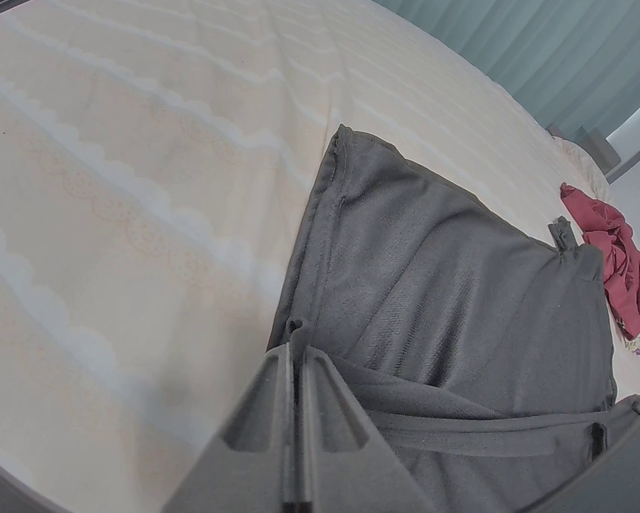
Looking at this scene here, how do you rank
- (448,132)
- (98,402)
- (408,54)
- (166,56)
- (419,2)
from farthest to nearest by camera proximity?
(419,2), (408,54), (448,132), (166,56), (98,402)

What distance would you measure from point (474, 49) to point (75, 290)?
5.735 feet

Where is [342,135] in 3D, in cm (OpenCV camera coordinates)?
(1.7, -8.6, 17.1)

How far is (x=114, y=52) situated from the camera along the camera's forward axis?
0.145m

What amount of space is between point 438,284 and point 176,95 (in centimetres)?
23.8

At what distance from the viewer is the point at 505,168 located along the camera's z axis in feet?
1.177

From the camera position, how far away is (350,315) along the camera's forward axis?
12.9cm

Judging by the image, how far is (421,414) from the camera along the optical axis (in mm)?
119

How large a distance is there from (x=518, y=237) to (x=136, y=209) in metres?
0.351

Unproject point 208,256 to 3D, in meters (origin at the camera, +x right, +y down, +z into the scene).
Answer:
(-0.056, 0.001, 0.121)

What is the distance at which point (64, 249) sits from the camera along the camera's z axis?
0.089 m

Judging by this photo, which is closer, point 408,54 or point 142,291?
point 142,291

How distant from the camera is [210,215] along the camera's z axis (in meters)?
0.129

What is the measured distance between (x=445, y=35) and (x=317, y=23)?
1234mm

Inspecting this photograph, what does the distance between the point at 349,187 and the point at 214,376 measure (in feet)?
0.423

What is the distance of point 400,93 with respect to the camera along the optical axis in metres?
0.307

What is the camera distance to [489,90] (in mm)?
686

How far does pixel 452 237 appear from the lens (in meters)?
0.194

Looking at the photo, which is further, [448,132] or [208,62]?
[448,132]

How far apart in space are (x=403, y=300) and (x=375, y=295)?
2.3 cm

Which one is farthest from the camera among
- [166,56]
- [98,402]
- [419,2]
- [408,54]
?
[419,2]

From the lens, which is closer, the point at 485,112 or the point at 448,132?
the point at 448,132

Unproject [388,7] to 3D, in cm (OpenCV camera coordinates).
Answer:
(40.9, -129.7, 95.1)
